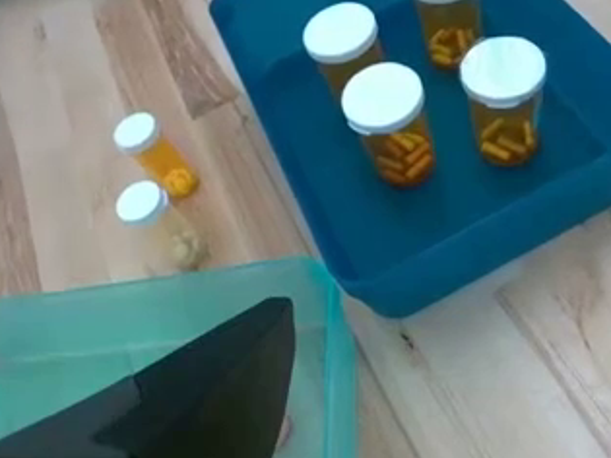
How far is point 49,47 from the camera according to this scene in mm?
604

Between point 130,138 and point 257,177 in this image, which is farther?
point 257,177

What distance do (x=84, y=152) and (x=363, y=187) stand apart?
233mm

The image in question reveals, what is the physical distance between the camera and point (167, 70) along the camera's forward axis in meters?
0.532

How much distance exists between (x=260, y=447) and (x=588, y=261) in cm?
28.2

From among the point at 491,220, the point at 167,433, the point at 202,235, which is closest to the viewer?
the point at 167,433

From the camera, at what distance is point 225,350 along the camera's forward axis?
0.287ft

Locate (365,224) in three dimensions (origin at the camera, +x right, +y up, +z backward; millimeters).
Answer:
(38, 3, -385)

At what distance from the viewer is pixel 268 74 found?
1.589ft

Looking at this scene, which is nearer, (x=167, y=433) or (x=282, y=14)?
(x=167, y=433)

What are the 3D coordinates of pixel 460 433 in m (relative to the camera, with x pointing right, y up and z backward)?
(0.076, -0.100, -0.303)

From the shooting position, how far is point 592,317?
309 millimetres

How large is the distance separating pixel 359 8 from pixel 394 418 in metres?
0.239

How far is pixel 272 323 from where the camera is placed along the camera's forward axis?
0.098m

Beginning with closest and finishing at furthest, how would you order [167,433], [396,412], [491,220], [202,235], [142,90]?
[167,433] → [491,220] → [396,412] → [202,235] → [142,90]

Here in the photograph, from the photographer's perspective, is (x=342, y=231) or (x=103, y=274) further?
(x=103, y=274)

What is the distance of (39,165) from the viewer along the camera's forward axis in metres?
0.521

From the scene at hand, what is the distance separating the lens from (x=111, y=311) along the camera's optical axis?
1.172ft

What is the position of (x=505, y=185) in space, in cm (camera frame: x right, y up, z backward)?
(12.0, 2.6, -36.5)

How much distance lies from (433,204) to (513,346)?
101 millimetres

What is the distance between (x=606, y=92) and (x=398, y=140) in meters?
0.120

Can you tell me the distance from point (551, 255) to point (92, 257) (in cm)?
30.0

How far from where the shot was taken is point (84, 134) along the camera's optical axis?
0.522 metres
